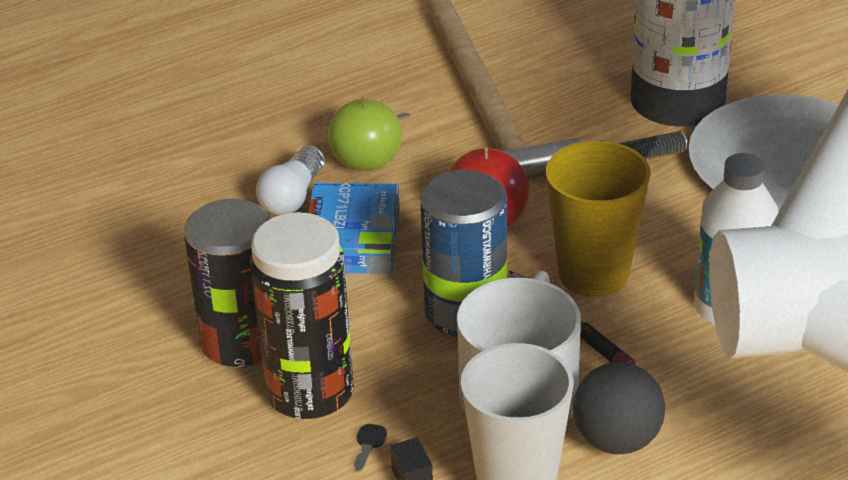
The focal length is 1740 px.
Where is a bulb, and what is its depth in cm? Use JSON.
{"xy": [289, 181], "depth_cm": 147.9}
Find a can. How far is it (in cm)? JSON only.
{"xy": [224, 279], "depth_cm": 129.4}
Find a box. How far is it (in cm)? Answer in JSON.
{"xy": [361, 222], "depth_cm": 145.0}
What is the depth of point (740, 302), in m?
1.042
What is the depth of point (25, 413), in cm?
132.5
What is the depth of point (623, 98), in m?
1.628
